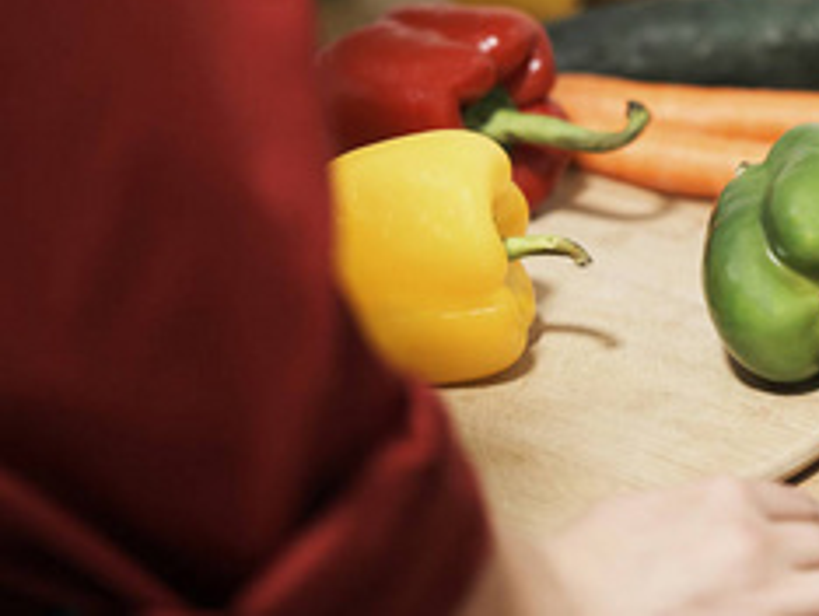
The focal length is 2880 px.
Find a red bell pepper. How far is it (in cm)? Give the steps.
Position in the image: (460, 85)
Edges: (320, 54), (638, 131)
Size in pixels = √((638 − 320)² + (131 − 54)²) = 327 px
True size ≈ 13.1 cm
Depth = focal length × true size ÷ size in pixels = 2880 × 13.1 ÷ 327 = 115.4 cm
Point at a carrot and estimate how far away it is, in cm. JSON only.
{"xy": [747, 106], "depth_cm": 124.6}
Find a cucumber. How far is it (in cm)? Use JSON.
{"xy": [747, 40], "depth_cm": 129.3}
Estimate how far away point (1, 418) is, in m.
0.81
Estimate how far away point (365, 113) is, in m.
1.14
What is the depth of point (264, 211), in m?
0.79
